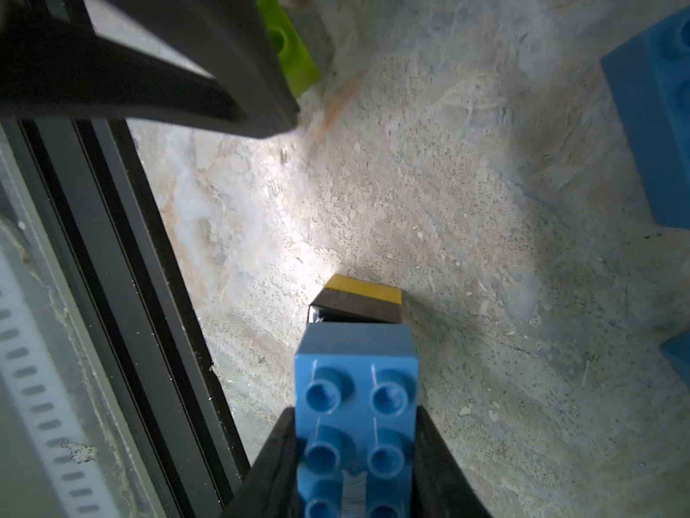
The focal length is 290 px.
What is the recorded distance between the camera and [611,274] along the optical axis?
11.5 cm

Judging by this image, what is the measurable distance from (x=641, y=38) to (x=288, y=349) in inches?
6.62

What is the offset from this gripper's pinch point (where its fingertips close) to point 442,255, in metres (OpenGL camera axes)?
(0.039, 0.051, -0.027)

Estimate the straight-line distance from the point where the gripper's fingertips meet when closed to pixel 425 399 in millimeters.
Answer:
58

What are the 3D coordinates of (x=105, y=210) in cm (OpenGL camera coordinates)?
(-11.6, 2.2, -14.3)

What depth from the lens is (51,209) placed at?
0.15 m

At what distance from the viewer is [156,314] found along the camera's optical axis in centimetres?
15.3

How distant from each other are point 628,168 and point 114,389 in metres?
0.26

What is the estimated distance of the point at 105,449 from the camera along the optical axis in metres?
0.17

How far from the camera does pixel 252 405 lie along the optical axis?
0.512 feet

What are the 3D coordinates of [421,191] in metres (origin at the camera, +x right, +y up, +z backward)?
(0.032, 0.026, -0.119)

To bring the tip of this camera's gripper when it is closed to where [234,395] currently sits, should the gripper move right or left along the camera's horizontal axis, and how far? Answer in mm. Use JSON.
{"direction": "left", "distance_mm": 61}

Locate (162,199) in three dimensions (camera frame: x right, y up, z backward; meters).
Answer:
(-0.086, 0.026, -0.138)

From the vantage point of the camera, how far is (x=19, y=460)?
188 millimetres

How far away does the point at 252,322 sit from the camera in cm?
14.5

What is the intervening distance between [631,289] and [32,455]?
333 millimetres

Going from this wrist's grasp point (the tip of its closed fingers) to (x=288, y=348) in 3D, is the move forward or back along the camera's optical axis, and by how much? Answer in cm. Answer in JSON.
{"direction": "forward", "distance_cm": 4.9}

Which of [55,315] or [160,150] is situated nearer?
[160,150]

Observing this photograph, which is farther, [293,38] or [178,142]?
[178,142]

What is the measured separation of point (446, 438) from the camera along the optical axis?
0.465 ft

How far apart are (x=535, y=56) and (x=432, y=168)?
49 mm

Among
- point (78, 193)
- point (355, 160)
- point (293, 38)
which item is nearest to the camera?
point (293, 38)

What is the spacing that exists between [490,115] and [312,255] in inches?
3.48

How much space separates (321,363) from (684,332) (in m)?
0.15

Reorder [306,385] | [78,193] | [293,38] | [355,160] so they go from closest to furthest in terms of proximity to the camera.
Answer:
[306,385]
[293,38]
[355,160]
[78,193]

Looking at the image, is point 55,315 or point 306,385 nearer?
point 306,385

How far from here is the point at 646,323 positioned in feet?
0.38
